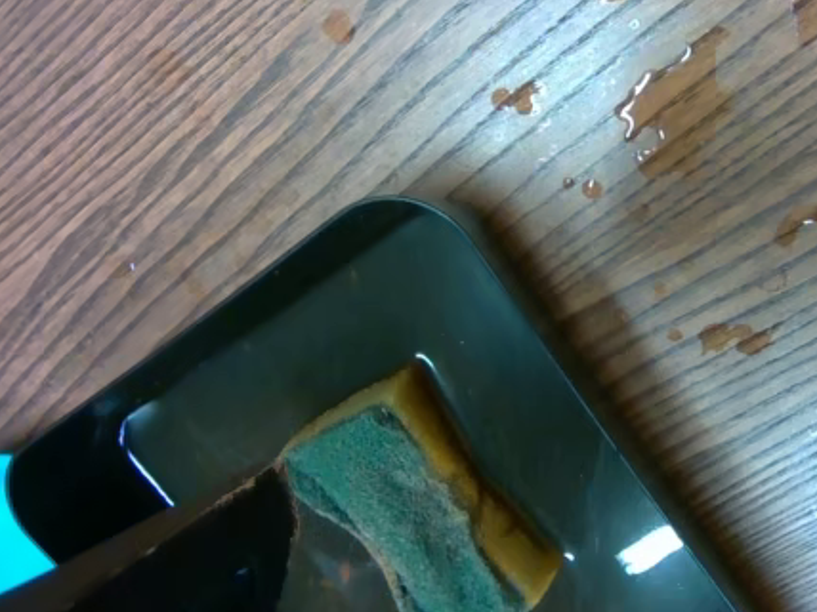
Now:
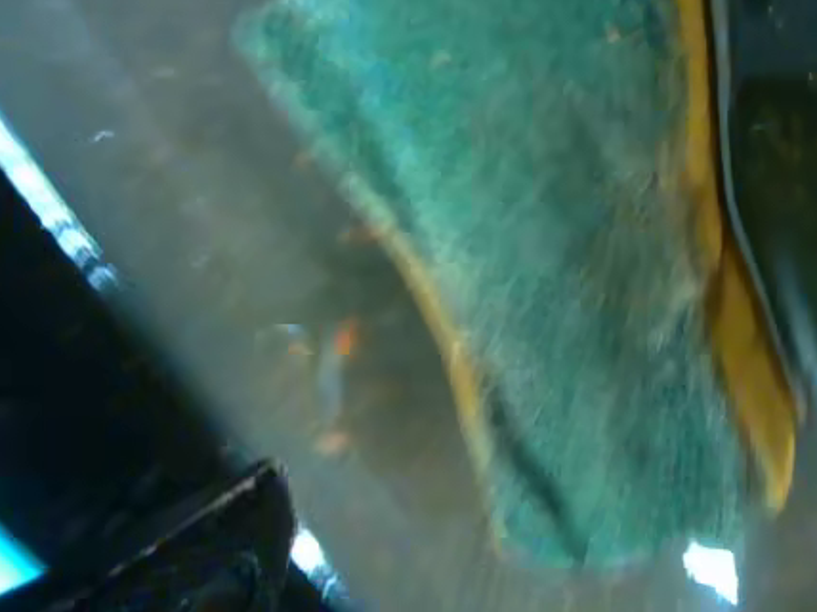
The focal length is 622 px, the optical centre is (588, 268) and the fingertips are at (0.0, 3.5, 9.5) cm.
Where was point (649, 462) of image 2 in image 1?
[466, 600]
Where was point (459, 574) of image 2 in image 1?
out of view
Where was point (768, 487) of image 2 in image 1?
[526, 599]
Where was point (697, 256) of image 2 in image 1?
[460, 502]
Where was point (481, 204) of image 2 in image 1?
[363, 509]
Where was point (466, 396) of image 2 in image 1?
[389, 587]
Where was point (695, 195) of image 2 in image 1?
[451, 478]
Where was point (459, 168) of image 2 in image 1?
[351, 499]
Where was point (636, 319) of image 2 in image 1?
[435, 536]
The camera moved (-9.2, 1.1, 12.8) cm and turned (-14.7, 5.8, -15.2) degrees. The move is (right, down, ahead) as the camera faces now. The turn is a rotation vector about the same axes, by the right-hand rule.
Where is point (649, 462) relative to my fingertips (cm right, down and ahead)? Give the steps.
Match in image 1: (466, 600)
Lens distortion: small
Corrected for the turn = (466, 600) rotated by (14.7, -5.8, 15.2) degrees = (355, 377)
Parallax in x = 355 - 649 = -294 px
Pixels from centre = 355 - 588 = -233 px
Depth = (focal length × move right - pixels from centre × move ahead) / parallax = (622 × (-9.2) - (-233) × 12.8) / (-294) = (-5722.4 - (-2982.4)) / (-294) = -2740 / (-294) = 9.3 cm
Right of the camera = (x - centre x) × depth / focal length = (649 - 588) × 9.3 / 622 = 0.9 cm
Down from the camera = (y - centre y) × depth / focal length = (462 - 268) × 9.3 / 622 = 2.9 cm
From the fingertips = (right, down, depth) - fingertips = (0.9, 2.9, 9.3) - (0.0, 3.5, 9.5) = (0.9, -0.6, -0.2) cm
Between the fingers? yes
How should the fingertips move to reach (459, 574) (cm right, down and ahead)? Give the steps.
Match in image 1: out of view, so can't triangulate
Estimated depth ≈ 15.5 cm
Right of the camera = (x - centre x) × depth / focal length = (459 - 588) × 15.5 / 622 = -3.2 cm
Down from the camera = (y - centre y) × depth / focal length = (574 - 268) × 15.5 / 622 = 7.6 cm
From the fingertips = (right, down, depth) - fingertips = (-3.2, 7.6, 15.5) - (0.0, 3.5, 9.5) = (-3.2, 4.1, 6.0) cm
Between the fingers? no
